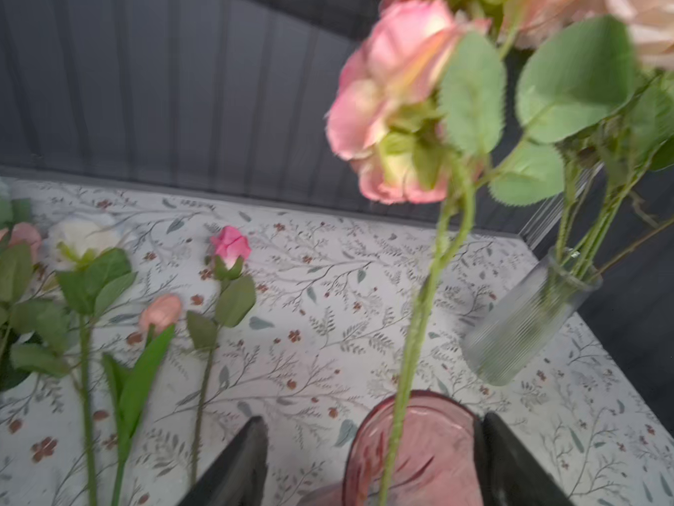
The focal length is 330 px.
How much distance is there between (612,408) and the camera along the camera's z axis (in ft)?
1.67

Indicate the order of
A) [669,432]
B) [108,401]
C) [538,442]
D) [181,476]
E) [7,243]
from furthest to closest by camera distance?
[669,432], [538,442], [7,243], [108,401], [181,476]

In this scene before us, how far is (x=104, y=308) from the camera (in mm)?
387

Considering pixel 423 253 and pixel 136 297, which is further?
pixel 423 253

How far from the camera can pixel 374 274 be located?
561 millimetres

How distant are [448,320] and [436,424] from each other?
0.37m

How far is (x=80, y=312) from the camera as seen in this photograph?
0.38 m

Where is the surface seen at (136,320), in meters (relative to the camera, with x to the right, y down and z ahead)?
(-0.221, 0.069, 0.405)

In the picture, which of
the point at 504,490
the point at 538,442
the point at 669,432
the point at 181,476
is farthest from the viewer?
the point at 669,432

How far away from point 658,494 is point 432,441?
50.1 cm

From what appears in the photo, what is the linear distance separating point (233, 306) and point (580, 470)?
0.49 m

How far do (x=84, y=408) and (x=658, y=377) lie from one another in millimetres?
861

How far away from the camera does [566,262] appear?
0.38 meters

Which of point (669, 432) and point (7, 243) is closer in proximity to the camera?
point (7, 243)

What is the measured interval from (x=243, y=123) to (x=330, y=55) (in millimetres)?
166

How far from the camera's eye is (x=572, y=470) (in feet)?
1.37

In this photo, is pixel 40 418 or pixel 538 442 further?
pixel 538 442

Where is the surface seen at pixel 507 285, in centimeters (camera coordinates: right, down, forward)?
(34.8, 6.1, 65.1)

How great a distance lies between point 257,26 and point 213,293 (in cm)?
33.2

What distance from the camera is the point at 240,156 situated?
0.57 m

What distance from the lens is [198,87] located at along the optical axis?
491mm

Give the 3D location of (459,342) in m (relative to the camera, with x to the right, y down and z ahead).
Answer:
(0.196, 0.131, 0.515)

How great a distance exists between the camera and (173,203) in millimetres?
539
